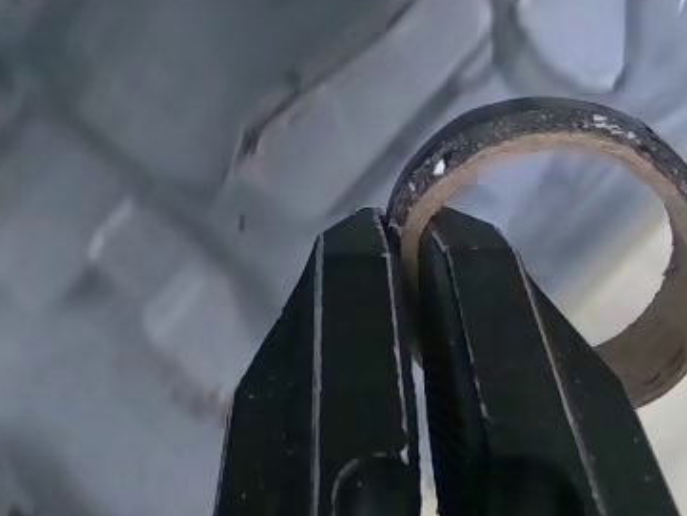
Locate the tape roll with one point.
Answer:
(554, 122)

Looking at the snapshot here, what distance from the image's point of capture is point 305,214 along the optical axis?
14.1 centimetres

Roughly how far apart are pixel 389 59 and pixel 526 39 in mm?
25

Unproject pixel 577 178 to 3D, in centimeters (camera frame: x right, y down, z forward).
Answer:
(4.3, -1.5, 13.8)

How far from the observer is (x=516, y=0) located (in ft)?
0.424

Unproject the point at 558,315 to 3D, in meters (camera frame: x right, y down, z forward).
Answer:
(0.021, 0.005, 0.073)

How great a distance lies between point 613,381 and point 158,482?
4.46 inches

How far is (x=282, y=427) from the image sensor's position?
0.207ft

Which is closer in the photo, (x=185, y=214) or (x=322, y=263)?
(x=322, y=263)

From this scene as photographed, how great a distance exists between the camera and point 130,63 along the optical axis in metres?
0.130

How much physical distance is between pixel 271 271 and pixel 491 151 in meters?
0.072

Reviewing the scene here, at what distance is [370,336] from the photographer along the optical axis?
6.9 centimetres

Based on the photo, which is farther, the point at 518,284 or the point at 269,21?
the point at 269,21

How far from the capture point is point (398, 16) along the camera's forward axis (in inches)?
5.11

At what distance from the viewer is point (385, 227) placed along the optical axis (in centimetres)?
8.6

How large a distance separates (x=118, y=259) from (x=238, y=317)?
1.00 inches

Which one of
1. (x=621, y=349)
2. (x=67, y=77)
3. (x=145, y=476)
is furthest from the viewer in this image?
(x=145, y=476)

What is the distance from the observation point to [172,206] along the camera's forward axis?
140 millimetres
